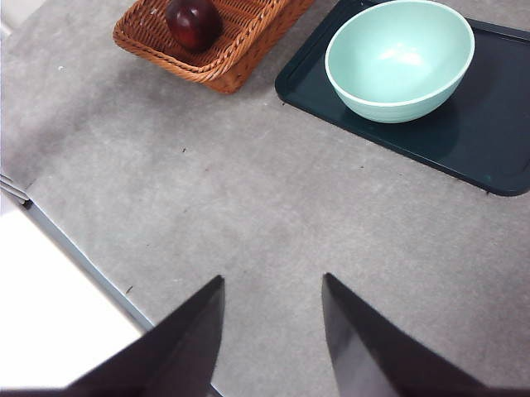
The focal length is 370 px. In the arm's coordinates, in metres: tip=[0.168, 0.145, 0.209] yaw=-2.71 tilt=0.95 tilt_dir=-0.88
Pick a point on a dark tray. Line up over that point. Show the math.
Dark tray: pixel (474, 138)
Spot straight below the gripper: (354, 360)
Offset right in the image ≈ 0.121 m
Offset up in the image ≈ 0.172 m
Image right, in the arm's axes = (cos(yaw), sin(yaw)) = (cos(-2.71), sin(-2.71)) = (-0.908, -0.418)
Image up, in the arm's axes = (-sin(yaw), cos(yaw)) = (0.418, -0.908)
Move = offset right × image right + offset up × image up = 0.121 × (-0.908, -0.418) + 0.172 × (0.418, -0.908) = (-0.038, -0.207) m
New position = tip + move = (0.168, 0.145) + (-0.038, -0.207) = (0.130, -0.062) m
Length of the move = √((-0.038)² + (-0.207)²) = 0.210 m
Lined up already (within 0.02 m)? 0.210 ≥ 0.02, so no
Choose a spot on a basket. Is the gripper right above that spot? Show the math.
Basket: pixel (254, 24)
Spot straight below the gripper: (354, 360)
Offset right in the image ≈ -0.057 m
Offset up in the image ≈ 0.308 m
Image right, in the arm's axes = (cos(yaw), sin(yaw)) = (cos(-2.71), sin(-2.71)) = (-0.908, -0.418)
Image up, in the arm's axes = (-sin(yaw), cos(yaw)) = (0.418, -0.908)
Move = offset right × image right + offset up × image up = -0.057 × (-0.908, -0.418) + 0.308 × (0.418, -0.908) = (0.180, -0.256) m
New position = tip + move = (0.168, 0.145) + (0.180, -0.256) = (0.348, -0.111) m
Length of the move = √(0.180² + (-0.256)²) = 0.313 m
Lined up (within 0.02 m)? 0.313 ≥ 0.02, so no
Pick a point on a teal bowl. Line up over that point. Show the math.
Teal bowl: pixel (400, 57)
Spot straight below the gripper: (354, 360)
Offset right in the image ≈ 0.077 m
Offset up in the image ≈ 0.277 m
Image right, in the arm's axes = (cos(yaw), sin(yaw)) = (cos(-2.71), sin(-2.71)) = (-0.908, -0.418)
Image up, in the arm's axes = (-sin(yaw), cos(yaw)) = (0.418, -0.908)
Move = offset right × image right + offset up × image up = 0.077 × (-0.908, -0.418) + 0.277 × (0.418, -0.908) = (0.046, -0.284) m
New position = tip + move = (0.168, 0.145) + (0.046, -0.284) = (0.214, -0.139) m
Length of the move = √(0.046² + (-0.284)²) = 0.288 m
Lined up already (within 0.02 m)? 0.288 ≥ 0.02, so no
